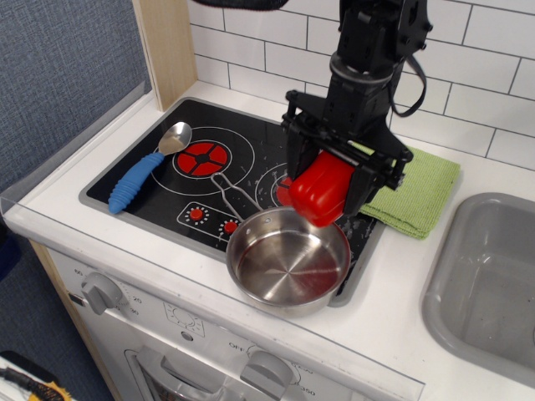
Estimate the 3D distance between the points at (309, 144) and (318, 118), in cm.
3.4
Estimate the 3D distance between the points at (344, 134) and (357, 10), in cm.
8.1
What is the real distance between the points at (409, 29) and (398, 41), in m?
0.010
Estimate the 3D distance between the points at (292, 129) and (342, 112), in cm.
4.6
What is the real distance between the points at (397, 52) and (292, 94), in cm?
9.2
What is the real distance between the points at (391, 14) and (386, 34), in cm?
1.4
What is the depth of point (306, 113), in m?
0.372
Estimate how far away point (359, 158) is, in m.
0.353
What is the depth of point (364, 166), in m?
0.343
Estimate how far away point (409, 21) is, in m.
0.285
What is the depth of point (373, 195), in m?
0.380
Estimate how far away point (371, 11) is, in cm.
29.5
